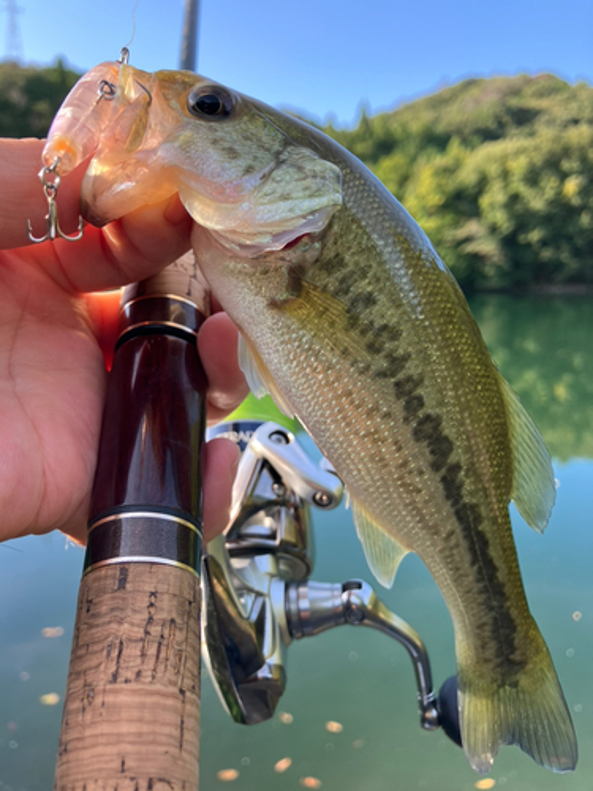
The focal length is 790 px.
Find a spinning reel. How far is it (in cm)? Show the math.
Position in the image: (285, 586)
Opposite edges: (225, 424), (459, 744)
Size in pixels = sqrt((459 - 225)^2 + (744 - 424)^2) = 396 px
Actual size: about 11.5 cm
Depth = focal length * actual size / size in pixels = 790 * 11.5 / 396 = 22.9 cm
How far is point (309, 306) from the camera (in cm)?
17.1
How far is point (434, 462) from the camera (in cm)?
18.2
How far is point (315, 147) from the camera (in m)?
0.172
